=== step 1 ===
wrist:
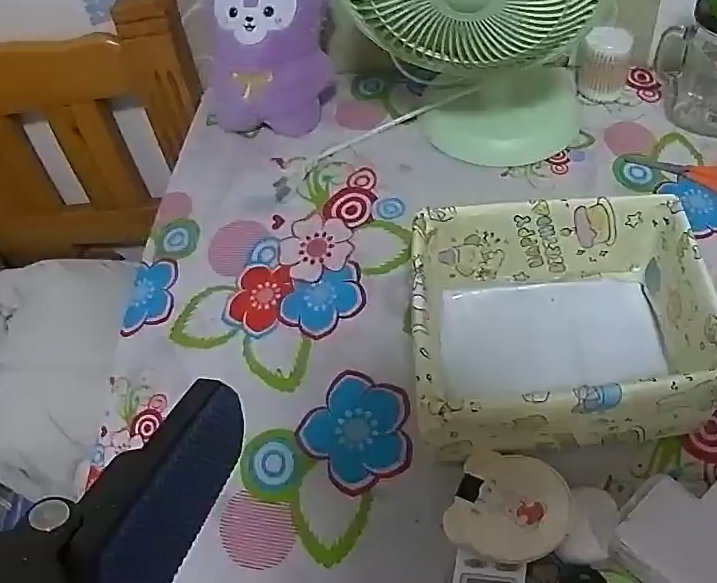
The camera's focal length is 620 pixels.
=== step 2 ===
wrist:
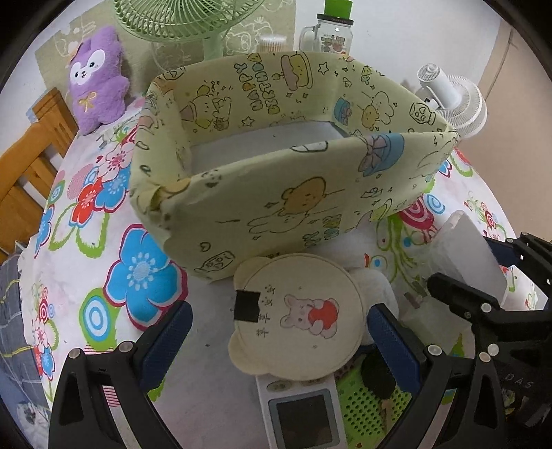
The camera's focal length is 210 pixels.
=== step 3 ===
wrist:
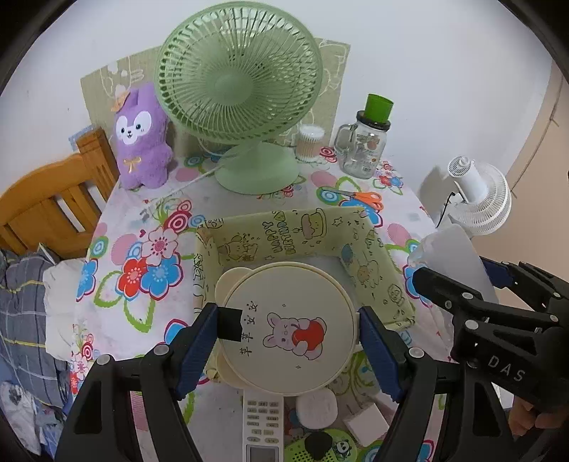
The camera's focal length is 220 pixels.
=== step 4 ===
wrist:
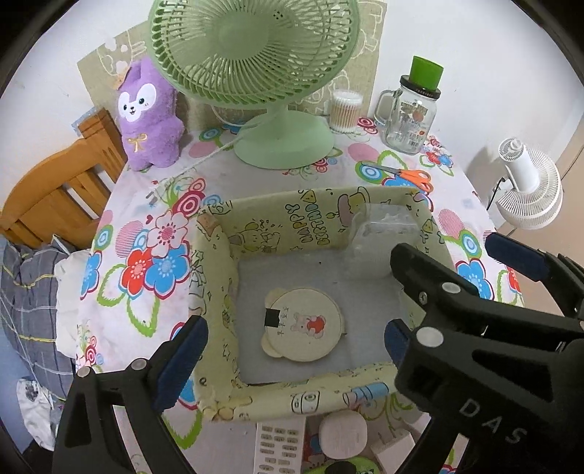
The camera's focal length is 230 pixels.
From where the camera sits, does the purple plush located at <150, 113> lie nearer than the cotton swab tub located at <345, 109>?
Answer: yes
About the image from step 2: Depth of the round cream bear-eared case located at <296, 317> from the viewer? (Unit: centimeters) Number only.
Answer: 10.8
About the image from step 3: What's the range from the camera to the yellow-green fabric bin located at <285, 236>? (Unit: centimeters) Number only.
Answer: 26.2
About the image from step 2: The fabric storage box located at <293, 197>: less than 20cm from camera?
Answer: yes
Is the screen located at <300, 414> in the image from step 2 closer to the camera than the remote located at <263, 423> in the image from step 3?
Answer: yes
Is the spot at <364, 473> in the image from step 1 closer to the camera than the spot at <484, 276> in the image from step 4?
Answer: no
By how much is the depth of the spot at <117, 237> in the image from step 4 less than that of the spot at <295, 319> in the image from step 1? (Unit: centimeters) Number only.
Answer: 23.6
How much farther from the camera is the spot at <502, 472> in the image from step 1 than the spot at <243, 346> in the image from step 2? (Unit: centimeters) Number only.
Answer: 28.1
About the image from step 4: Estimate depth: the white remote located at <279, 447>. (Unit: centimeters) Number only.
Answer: 14.6
